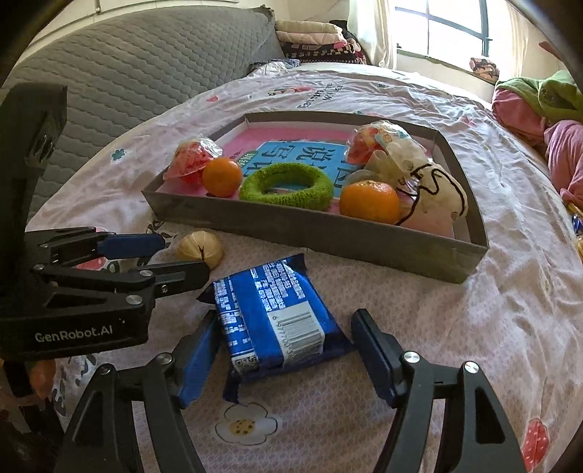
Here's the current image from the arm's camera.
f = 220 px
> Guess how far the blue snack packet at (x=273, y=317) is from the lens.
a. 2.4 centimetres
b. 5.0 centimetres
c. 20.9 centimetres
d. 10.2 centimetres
d
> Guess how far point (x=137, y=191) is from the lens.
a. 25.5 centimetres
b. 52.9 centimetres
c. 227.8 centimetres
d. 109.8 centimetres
a
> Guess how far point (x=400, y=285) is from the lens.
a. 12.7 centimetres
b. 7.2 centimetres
a
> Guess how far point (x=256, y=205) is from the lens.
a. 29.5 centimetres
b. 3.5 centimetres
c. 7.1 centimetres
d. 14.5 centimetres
d
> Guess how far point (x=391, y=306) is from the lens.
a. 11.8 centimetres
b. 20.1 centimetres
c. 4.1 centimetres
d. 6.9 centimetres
a
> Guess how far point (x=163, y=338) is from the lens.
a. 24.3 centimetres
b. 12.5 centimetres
b
